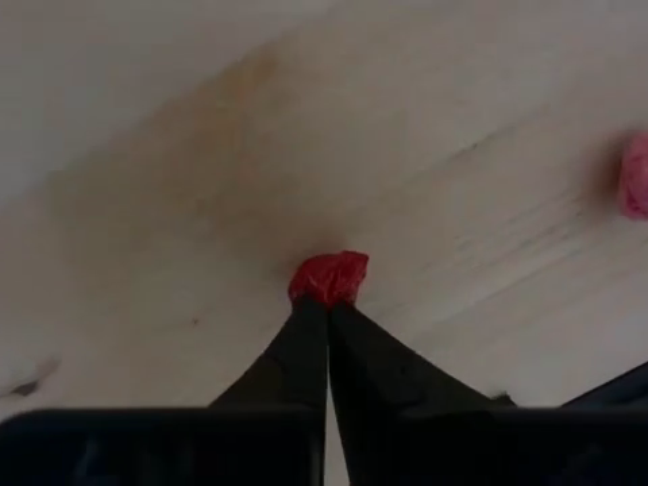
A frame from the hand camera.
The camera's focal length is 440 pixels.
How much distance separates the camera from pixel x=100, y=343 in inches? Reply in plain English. It's about 4.7 inches away.
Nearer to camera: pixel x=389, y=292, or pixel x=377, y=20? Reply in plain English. Pixel x=377, y=20 is closer.
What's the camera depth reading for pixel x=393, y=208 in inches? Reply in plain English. Looks like 4.9 inches.
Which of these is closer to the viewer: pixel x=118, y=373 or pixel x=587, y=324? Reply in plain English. That's pixel x=118, y=373.
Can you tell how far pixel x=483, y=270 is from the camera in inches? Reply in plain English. Looks like 5.4 inches.
